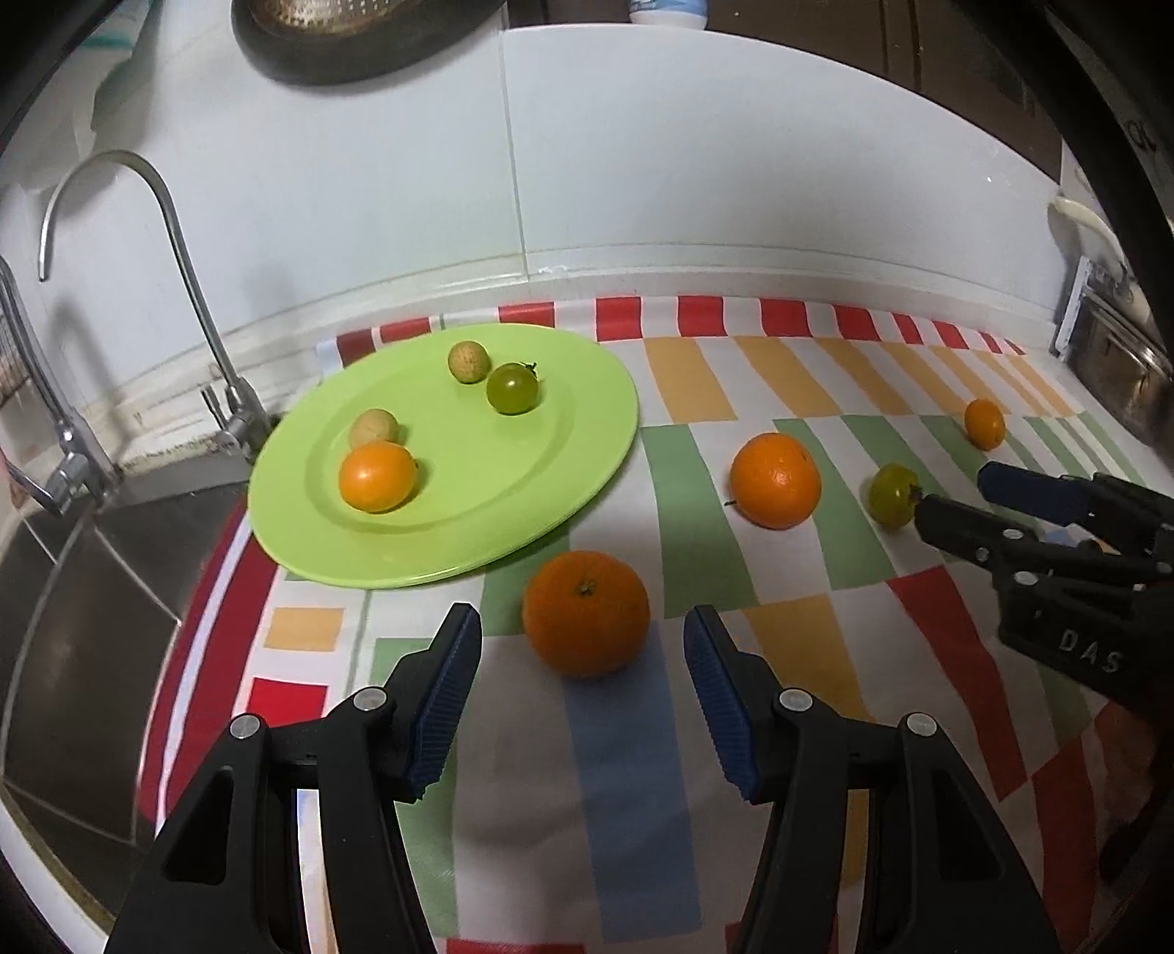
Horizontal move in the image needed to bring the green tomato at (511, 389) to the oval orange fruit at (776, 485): right.
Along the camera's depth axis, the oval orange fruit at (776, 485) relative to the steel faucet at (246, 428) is closer.
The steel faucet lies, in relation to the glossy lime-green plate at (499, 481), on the left side of it in the image.
